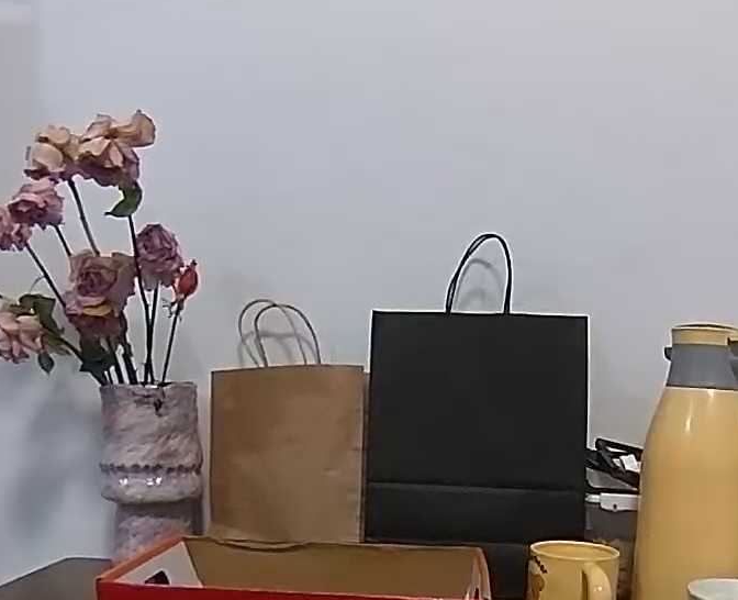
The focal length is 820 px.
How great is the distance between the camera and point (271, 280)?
1097 millimetres

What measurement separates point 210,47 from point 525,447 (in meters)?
0.713

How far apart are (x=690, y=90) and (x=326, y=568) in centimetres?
79.7

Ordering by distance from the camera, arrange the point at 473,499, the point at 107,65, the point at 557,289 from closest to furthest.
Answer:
1. the point at 473,499
2. the point at 557,289
3. the point at 107,65

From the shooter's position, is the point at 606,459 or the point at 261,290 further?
the point at 261,290

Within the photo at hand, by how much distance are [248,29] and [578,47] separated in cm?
45.7

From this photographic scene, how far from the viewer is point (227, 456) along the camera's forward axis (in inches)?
40.52

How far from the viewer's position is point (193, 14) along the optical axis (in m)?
1.161

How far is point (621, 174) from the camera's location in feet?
3.444

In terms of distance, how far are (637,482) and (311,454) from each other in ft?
1.299

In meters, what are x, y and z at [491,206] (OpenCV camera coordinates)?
(0.160, -0.128, 1.068)

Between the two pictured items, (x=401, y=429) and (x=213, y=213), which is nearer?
(x=401, y=429)

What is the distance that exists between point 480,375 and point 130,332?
457 mm

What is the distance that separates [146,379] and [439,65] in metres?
0.577

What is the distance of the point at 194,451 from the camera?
3.307ft

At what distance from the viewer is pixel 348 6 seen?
1130mm

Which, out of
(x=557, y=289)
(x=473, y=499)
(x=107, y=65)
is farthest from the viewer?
(x=107, y=65)

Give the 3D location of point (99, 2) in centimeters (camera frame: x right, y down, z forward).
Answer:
(-39.8, -49.3, 118.9)

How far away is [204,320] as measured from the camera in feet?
3.620

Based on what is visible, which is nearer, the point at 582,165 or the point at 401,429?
the point at 401,429

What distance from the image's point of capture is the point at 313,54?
112.7 centimetres

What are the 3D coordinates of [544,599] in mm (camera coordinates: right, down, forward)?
(182, 292, 771)

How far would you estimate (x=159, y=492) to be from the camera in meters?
0.962
